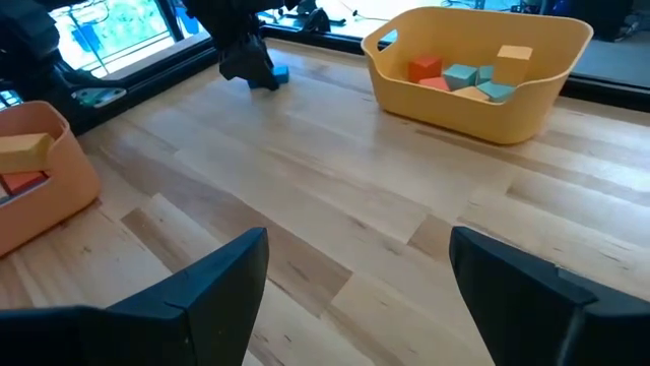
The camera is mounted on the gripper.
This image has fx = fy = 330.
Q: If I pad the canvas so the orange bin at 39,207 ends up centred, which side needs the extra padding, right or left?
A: Left.
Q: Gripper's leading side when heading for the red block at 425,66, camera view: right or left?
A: Right.
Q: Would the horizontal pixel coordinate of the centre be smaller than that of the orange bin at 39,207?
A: No.
